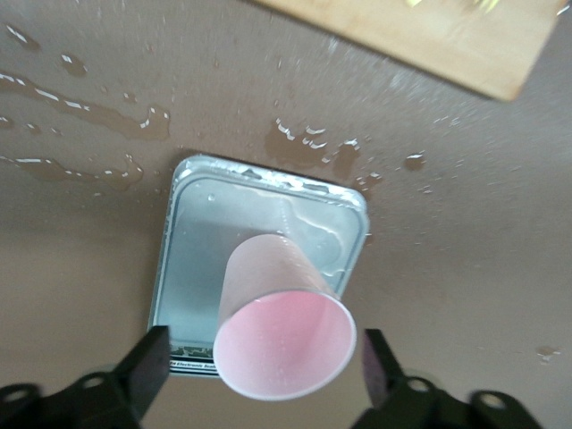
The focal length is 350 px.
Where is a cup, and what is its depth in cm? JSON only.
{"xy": [284, 340], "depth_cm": 21.9}
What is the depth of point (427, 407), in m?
0.097
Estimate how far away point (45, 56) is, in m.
0.212
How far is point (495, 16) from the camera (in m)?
0.237
